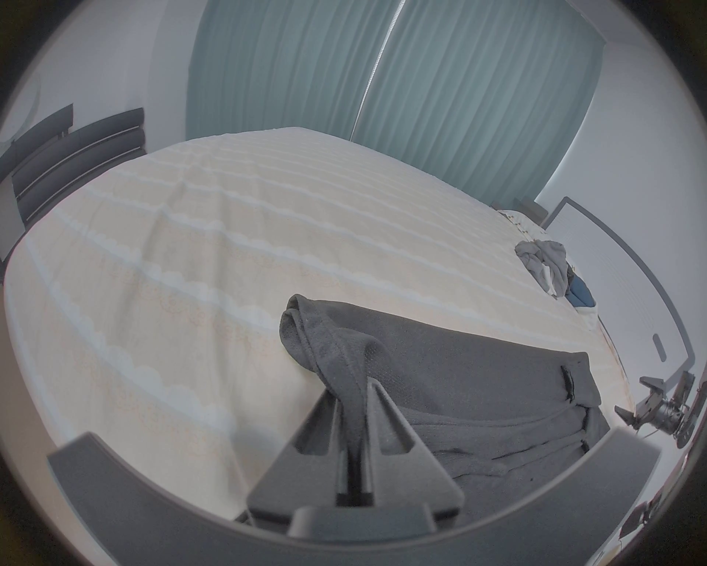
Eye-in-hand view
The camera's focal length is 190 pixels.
### Using depth, how far is the spot at pixel column 221, row 385 from the spot at pixel column 238, row 208? A rough figure will do. Use a full sentence.
The actual distance between the spot at pixel column 221, row 385 and the spot at pixel column 238, row 208 is close to 21 cm.

### Camera distance of the spot at pixel column 401, row 352? A rough figure will do. Use a full sentence.
From where the picture was taken, the spot at pixel column 401, row 352 is about 14 cm away.

### In terms of depth, which comes first from the camera: the spot at pixel column 463, row 297 or the spot at pixel column 221, row 385? Use a full sentence.
The nearer to the camera, of the spot at pixel column 463, row 297 and the spot at pixel column 221, row 385, is the spot at pixel column 221, row 385.

### Give the depth of the spot at pixel column 514, row 202 relative to the camera. A rough figure will do. Use a full sentence.
From where the picture was taken, the spot at pixel column 514, row 202 is about 131 cm away.

### Which of the spot at pixel column 238, row 208 and the spot at pixel column 194, row 248 is at the greater distance from the camera? Use a full sentence.
Comparing the spot at pixel column 238, row 208 with the spot at pixel column 194, row 248, the object at greater depth is the spot at pixel column 238, row 208.

### How far from the camera would you say the spot at pixel column 363, row 303 is? A rough figure will do. Use a full sentence.
The depth of the spot at pixel column 363, row 303 is 18 cm.

